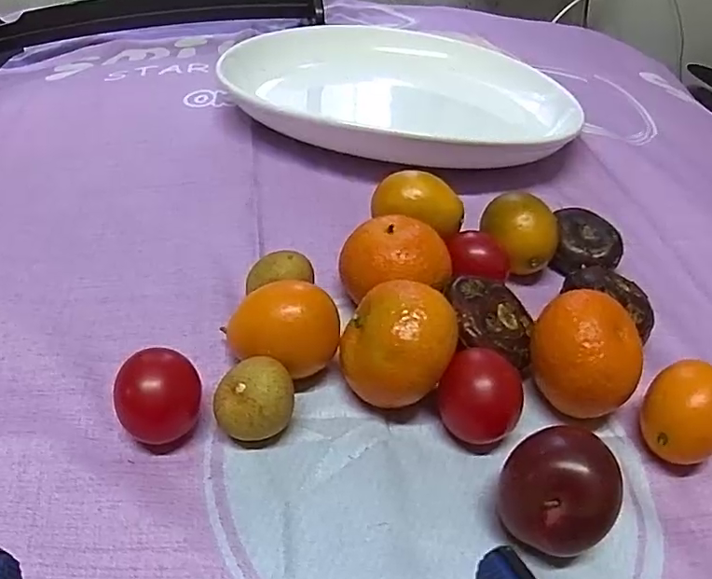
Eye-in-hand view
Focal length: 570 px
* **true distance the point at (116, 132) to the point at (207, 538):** 29.3 cm
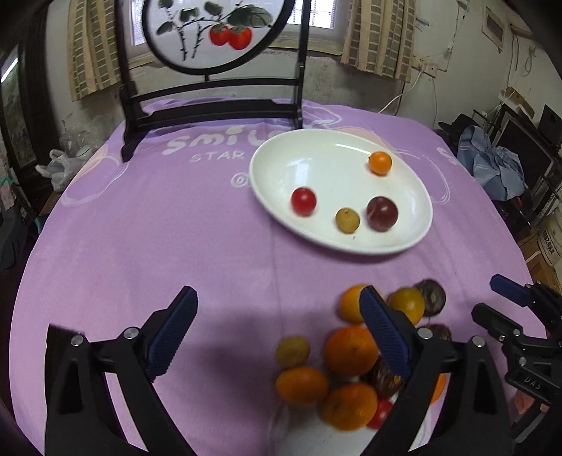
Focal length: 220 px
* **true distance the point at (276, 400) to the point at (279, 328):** 6.6 cm
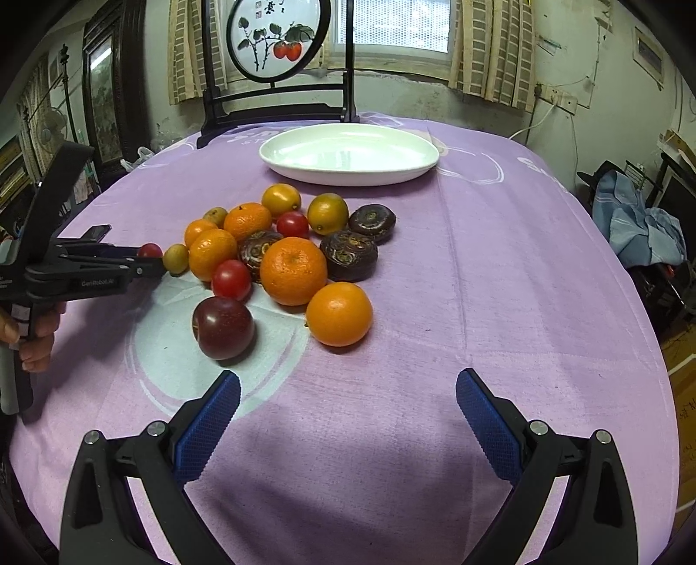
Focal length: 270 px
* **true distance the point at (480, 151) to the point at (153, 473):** 56.4 cm
